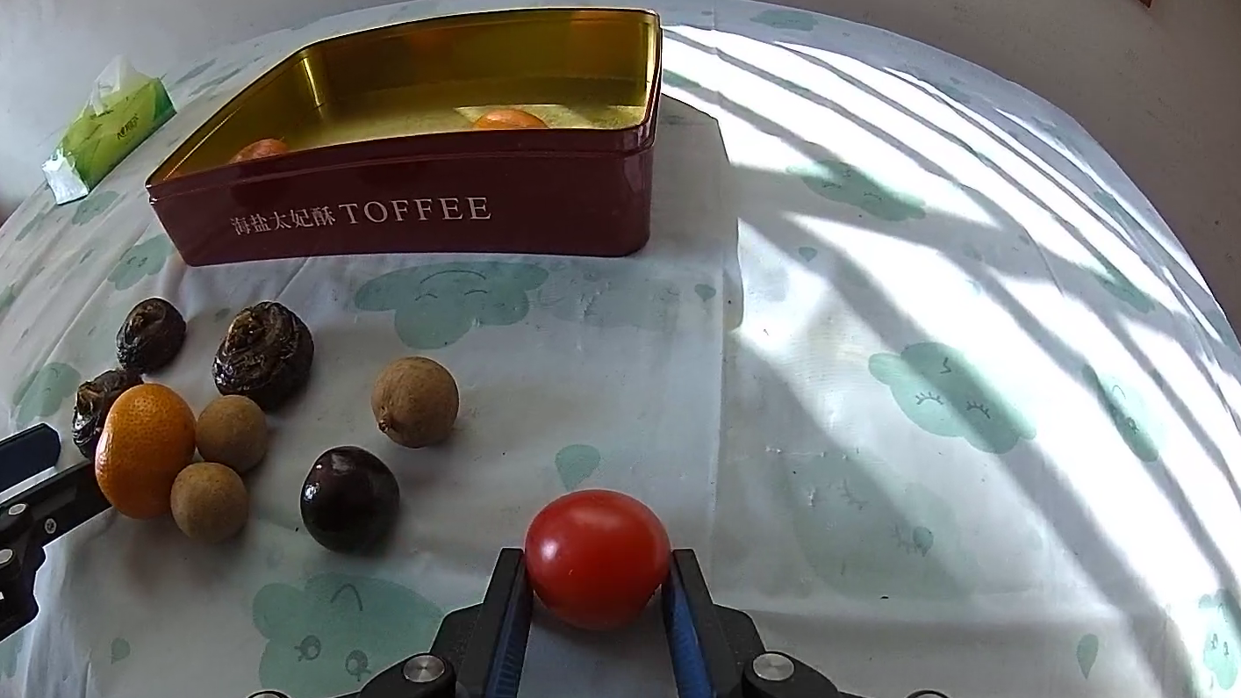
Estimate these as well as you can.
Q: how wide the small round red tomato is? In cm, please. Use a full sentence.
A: For the small round red tomato, the width is 3.0 cm.
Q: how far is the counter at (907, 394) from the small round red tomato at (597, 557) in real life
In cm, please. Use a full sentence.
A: The distance of the small round red tomato from the counter is about 11.9 cm.
